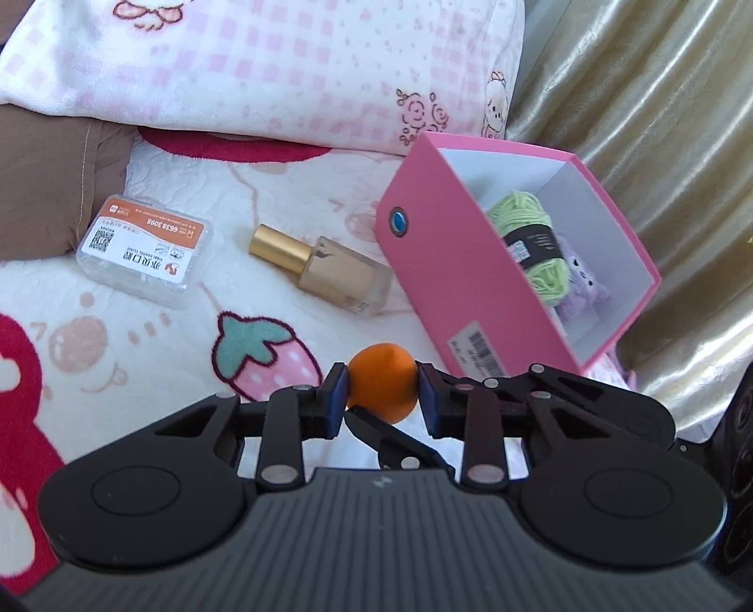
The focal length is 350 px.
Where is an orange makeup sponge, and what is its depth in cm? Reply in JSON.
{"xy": [382, 374], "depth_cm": 14.9}
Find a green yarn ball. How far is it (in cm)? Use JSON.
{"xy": [516, 211], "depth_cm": 32.1}
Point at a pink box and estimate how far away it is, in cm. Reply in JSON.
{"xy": [479, 311], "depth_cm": 23.8}
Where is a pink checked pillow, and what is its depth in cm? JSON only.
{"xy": [330, 73], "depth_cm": 28.2}
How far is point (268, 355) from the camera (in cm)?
22.6
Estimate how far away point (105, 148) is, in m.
0.192
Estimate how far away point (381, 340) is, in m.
0.270
